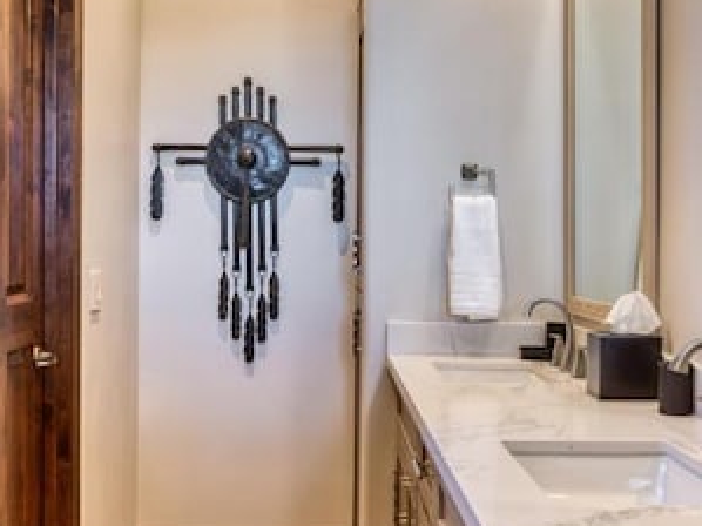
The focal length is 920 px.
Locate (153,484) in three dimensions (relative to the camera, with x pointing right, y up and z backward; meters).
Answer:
(-0.74, -0.83, -3.50)

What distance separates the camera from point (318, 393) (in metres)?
3.51

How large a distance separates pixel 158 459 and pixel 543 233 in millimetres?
1673

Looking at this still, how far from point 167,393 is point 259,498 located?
526 mm

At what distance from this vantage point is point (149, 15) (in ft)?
11.3

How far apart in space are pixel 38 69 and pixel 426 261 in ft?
4.12

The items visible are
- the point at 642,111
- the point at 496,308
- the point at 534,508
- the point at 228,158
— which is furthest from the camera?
the point at 228,158

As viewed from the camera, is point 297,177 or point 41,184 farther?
point 297,177

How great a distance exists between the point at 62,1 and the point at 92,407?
118 cm

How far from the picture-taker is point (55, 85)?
2481 millimetres

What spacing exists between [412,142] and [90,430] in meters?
1.30

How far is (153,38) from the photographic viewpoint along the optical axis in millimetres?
3439

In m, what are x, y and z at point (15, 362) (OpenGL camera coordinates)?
(-0.85, -0.25, -2.37)

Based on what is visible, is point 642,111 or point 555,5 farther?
point 555,5

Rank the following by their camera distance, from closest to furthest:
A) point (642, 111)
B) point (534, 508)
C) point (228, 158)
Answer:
point (534, 508), point (642, 111), point (228, 158)

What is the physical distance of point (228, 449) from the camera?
350 centimetres

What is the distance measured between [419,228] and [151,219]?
111 cm

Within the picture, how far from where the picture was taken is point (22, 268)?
2.42m

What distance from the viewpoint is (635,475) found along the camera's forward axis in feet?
5.51

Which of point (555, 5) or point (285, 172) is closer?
point (555, 5)

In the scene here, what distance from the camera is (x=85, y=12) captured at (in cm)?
264

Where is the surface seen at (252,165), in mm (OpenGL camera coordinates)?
(-364, 362, -3410)

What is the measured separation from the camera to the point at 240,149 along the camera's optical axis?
3407 mm
